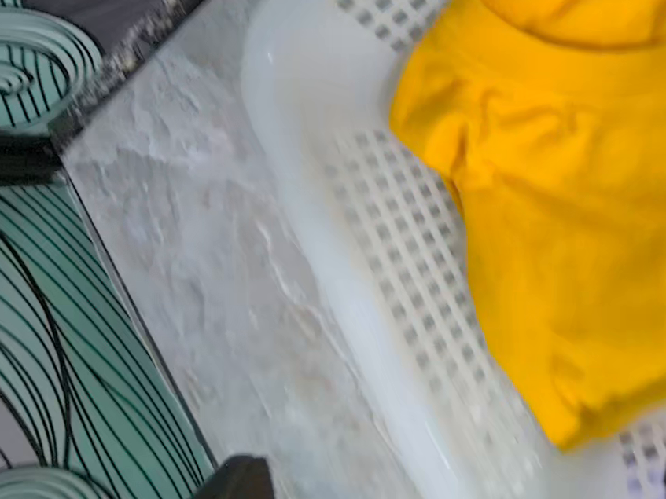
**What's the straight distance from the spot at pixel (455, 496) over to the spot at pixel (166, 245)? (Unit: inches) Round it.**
approximately 11 in

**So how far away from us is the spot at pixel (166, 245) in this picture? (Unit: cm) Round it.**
approximately 41 cm

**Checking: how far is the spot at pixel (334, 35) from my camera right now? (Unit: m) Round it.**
approximately 0.22 m

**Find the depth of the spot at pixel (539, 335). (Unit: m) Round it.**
approximately 0.24 m

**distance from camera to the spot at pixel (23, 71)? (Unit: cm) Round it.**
approximately 42 cm

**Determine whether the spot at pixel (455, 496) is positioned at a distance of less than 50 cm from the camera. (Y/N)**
Y

